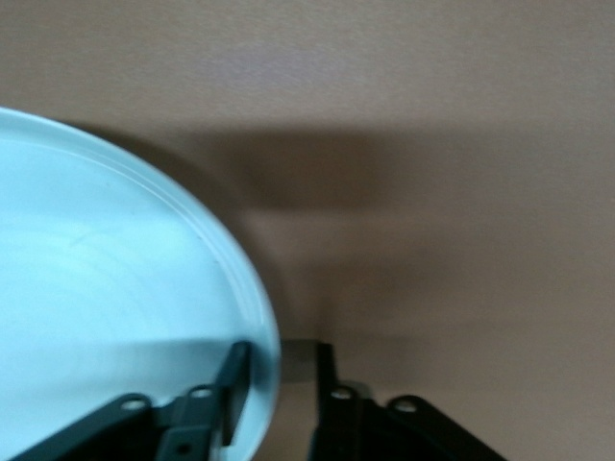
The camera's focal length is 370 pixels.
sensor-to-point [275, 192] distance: 5in.
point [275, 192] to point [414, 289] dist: 3in.
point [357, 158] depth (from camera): 5in.
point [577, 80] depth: 5in.
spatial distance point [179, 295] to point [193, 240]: 1in.
